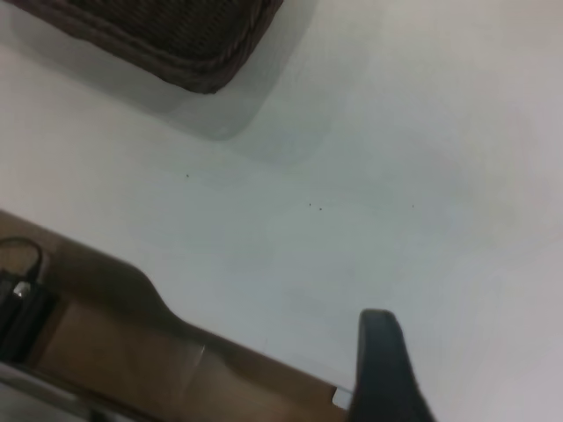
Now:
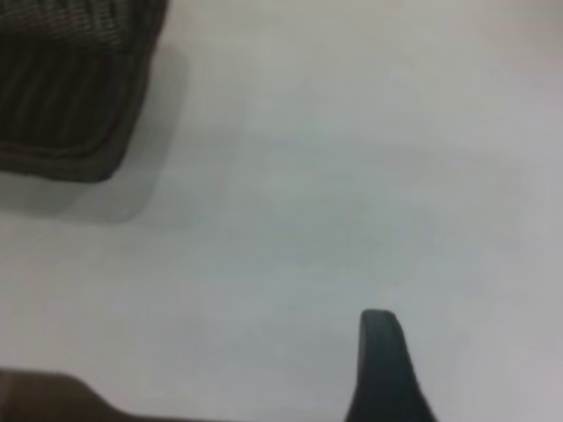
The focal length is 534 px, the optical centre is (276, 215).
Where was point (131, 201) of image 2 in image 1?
[230, 122]
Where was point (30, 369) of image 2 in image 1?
[104, 252]
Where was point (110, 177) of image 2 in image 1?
[216, 91]
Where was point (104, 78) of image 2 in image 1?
out of view
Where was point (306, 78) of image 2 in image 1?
[437, 42]
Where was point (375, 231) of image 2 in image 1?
[457, 221]
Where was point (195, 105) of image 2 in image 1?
[316, 41]
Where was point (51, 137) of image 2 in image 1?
[171, 36]
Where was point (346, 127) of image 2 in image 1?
[462, 105]
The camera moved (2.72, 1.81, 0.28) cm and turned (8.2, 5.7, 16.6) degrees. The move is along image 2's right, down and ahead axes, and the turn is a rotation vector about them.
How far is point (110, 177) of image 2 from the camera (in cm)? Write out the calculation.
Same point in image 1: (216, 91)
Lens distortion: small
Corrected for the turn = (216, 91) rotated by (-8.2, -5.7, -16.6) degrees = (142, 197)
Parallax in x = 142 - 110 = 32 px
Pixels from centre = 142 - 276 = -134 px
Depth = (focal length · move right - pixels from centre · move ahead) / parallax = (534 · 2.72 - (-134) · 0.28) / 32 = (1452.48 - (-37.52)) / 32 = 1490 / 32 = 46.6 cm
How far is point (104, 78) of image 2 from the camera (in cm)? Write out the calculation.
Same point in image 1: out of view, so can't triangulate
Depth ≈ 51.7 cm
